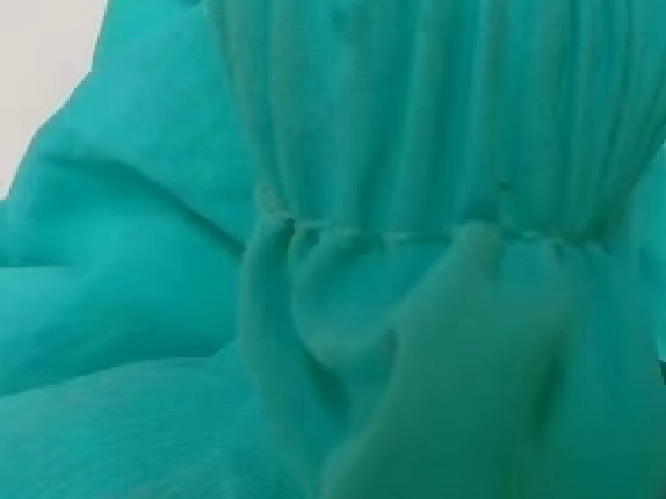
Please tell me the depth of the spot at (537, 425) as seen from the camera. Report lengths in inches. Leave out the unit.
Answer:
2.4
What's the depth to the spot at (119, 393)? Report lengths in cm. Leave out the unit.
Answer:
9.6
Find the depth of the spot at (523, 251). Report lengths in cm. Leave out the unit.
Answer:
6.3
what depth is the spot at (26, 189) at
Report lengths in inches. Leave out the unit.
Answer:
4.3
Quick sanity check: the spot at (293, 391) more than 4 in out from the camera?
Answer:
Nope
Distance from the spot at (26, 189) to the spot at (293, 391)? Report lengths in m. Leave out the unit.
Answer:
0.053
